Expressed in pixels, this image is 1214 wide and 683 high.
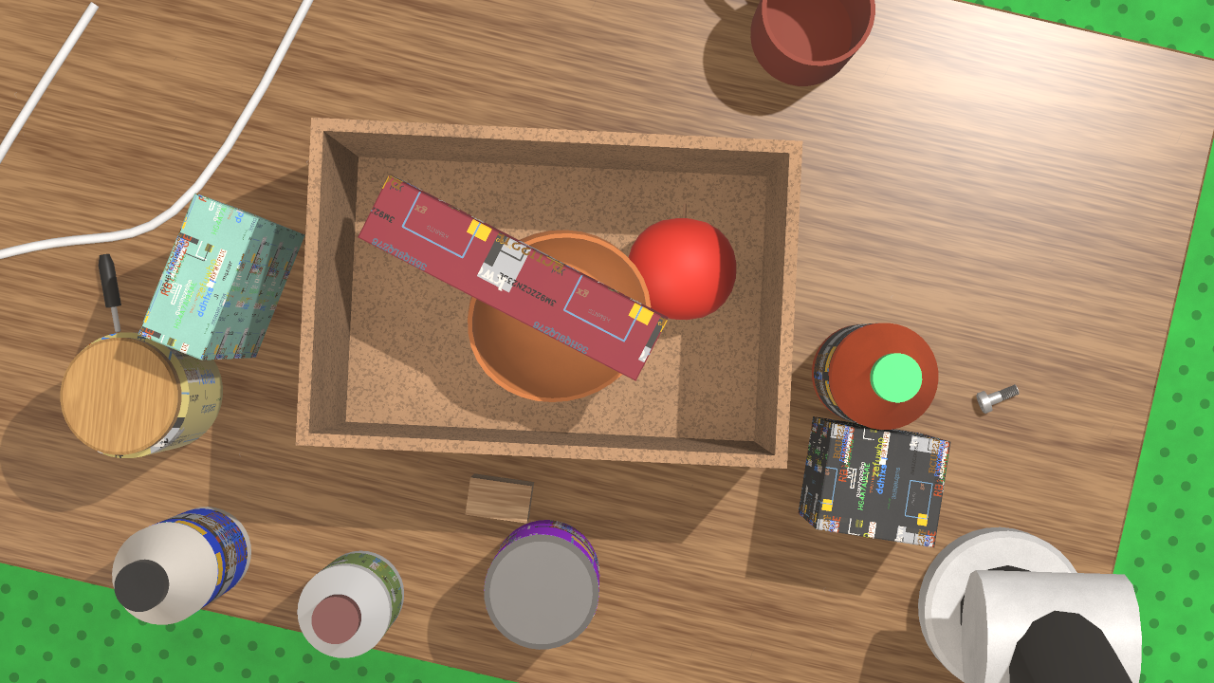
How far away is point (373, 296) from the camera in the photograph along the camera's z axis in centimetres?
134.3

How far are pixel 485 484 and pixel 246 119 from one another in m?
0.304

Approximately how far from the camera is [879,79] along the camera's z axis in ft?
4.416

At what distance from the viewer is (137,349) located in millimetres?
1212

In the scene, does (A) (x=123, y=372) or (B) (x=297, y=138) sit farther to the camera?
(B) (x=297, y=138)

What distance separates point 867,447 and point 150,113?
548mm

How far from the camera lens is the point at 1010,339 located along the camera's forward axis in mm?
1346

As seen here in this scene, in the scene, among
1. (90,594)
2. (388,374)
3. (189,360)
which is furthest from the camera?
(90,594)

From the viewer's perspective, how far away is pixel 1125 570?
2.166m

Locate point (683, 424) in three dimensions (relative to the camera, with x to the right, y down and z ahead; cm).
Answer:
(5.3, 5.8, 134.3)

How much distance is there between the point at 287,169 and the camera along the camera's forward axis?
1346 millimetres

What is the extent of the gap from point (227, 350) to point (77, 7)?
0.963 feet

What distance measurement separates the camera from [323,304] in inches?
47.76

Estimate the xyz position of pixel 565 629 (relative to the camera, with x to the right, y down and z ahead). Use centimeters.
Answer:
(-2.6, 18.4, 123.6)

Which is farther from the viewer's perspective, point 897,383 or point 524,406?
point 524,406

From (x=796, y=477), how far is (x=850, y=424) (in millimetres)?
85

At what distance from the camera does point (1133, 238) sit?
134.6cm

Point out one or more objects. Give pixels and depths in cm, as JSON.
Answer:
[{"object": "block", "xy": [499, 498], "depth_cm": 130.7}, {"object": "jar", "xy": [138, 396], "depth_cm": 121.2}]
